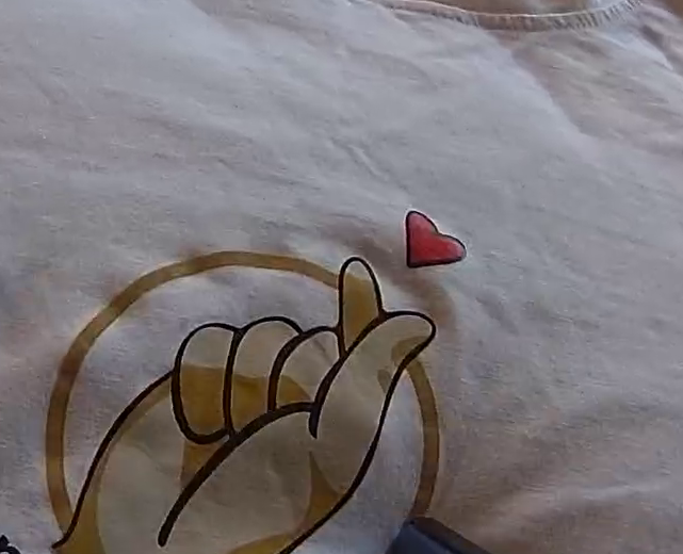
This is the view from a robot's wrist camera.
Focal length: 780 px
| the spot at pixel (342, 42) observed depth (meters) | 0.21 |
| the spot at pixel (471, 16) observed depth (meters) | 0.23 |
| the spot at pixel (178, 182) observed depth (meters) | 0.17 |
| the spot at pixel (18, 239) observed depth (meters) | 0.16 |
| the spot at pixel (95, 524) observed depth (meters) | 0.13 |
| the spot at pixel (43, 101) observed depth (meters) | 0.18 |
